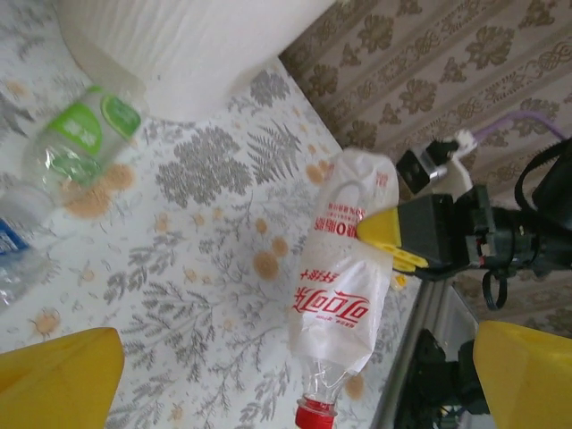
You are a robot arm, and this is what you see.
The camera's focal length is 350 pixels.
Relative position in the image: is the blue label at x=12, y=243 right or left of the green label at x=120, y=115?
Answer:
left
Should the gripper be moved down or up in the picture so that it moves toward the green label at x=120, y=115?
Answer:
up
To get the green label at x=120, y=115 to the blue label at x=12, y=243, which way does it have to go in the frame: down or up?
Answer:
down
